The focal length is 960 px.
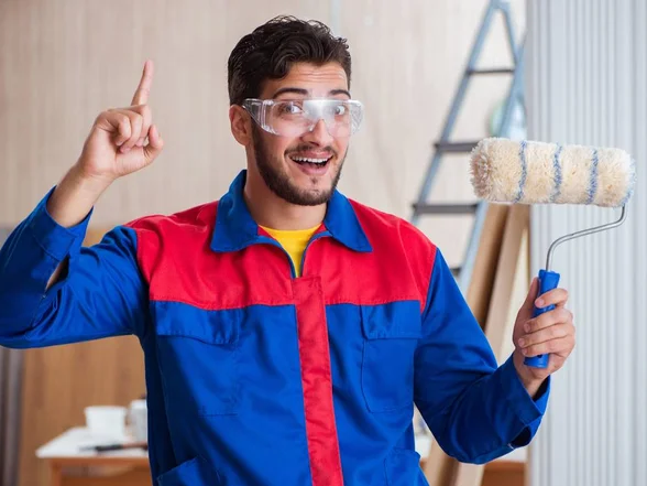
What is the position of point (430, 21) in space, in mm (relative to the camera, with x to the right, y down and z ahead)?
(648, -1337, 5814)

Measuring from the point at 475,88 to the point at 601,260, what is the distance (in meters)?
3.37

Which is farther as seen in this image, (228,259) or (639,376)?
(639,376)

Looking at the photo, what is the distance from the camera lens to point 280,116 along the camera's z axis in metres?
1.90

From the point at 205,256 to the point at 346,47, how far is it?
1.77 feet

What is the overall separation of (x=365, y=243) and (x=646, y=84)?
3.45 feet

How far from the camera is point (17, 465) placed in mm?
5570

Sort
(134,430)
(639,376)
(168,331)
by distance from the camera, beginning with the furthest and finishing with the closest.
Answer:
(134,430)
(639,376)
(168,331)

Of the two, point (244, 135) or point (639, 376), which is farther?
point (639, 376)

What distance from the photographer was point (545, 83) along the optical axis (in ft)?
8.46

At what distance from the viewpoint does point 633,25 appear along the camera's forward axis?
2545mm

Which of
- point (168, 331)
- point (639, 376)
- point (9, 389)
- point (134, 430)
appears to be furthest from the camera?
point (9, 389)

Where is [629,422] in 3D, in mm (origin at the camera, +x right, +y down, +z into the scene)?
(810, 474, 2543)

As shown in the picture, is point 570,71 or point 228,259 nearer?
point 228,259

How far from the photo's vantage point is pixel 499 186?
1730mm

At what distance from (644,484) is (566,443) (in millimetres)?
223

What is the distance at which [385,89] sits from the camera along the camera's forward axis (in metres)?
5.84

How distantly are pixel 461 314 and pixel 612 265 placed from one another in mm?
774

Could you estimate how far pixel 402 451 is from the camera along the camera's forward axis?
1.88m

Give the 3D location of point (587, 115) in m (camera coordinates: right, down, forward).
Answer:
(0.70, -0.34, 2.54)

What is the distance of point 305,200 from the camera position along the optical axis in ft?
6.15

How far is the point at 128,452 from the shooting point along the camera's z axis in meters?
3.85

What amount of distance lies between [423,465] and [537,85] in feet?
5.70
